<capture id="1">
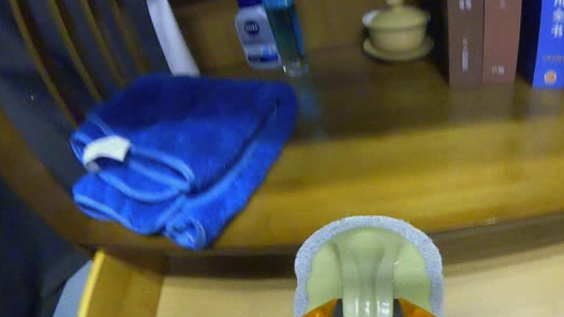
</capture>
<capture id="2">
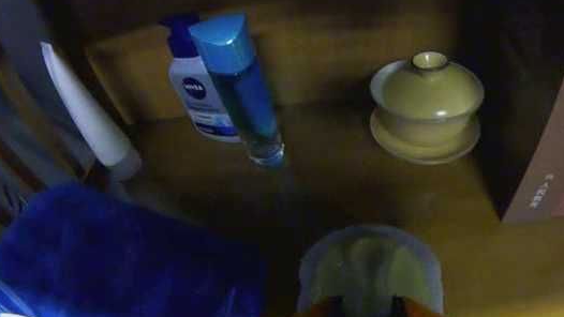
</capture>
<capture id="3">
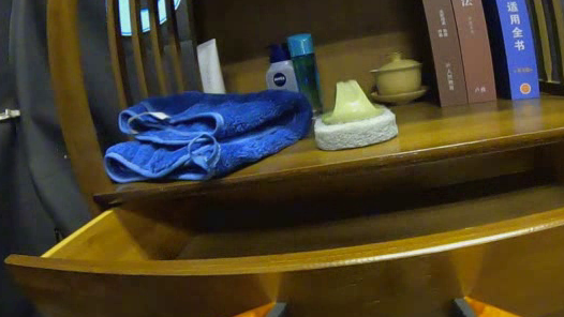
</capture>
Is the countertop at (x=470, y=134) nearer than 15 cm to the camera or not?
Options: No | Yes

No

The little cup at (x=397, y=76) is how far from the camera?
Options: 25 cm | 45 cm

45 cm

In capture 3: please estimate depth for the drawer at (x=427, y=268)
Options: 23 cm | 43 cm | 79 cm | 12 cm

12 cm

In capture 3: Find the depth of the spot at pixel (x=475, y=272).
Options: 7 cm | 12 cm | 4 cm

12 cm

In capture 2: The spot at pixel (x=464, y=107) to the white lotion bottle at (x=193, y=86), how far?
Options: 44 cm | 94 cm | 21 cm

21 cm

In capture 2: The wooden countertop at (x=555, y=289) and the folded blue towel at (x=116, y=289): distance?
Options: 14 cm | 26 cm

26 cm

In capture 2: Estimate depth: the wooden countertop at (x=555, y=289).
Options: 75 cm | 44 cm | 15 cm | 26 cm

15 cm

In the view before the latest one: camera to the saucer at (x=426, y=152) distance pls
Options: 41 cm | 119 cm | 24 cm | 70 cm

24 cm

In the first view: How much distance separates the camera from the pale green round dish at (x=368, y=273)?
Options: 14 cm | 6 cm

14 cm

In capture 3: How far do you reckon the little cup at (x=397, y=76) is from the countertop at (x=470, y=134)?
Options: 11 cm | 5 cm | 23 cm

23 cm

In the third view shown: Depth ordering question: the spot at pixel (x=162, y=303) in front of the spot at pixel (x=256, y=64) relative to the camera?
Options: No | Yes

Yes

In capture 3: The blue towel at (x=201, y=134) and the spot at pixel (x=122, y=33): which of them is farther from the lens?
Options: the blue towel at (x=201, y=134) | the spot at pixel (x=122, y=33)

the spot at pixel (x=122, y=33)

